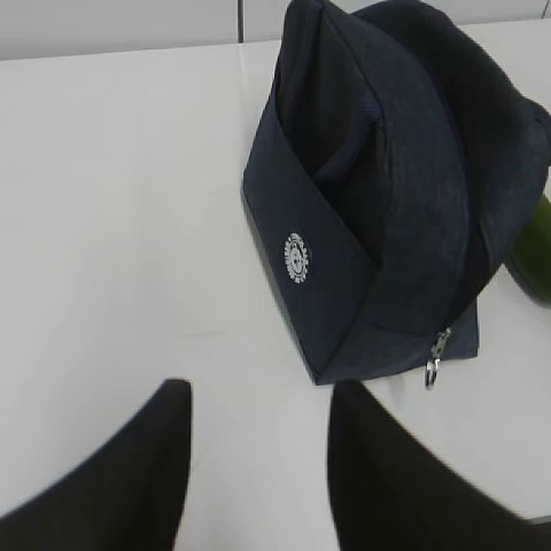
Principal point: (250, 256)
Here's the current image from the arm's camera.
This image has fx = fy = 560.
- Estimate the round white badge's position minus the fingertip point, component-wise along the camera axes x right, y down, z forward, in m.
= [0.028, -0.035, 0.265]
